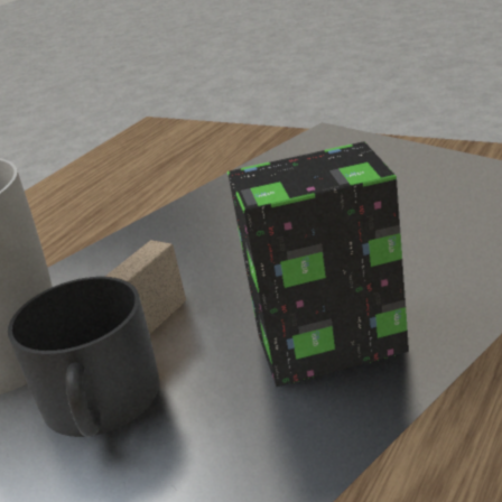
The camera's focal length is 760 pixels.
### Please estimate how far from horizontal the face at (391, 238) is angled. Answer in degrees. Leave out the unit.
90

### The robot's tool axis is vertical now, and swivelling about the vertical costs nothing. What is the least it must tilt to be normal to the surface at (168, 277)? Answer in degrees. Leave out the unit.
90

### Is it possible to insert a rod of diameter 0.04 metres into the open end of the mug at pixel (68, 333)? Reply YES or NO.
YES

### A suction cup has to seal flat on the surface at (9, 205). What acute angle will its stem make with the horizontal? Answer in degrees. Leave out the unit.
0

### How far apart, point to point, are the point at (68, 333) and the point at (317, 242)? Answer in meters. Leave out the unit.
0.20

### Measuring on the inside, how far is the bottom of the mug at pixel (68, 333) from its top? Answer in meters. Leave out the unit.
0.07

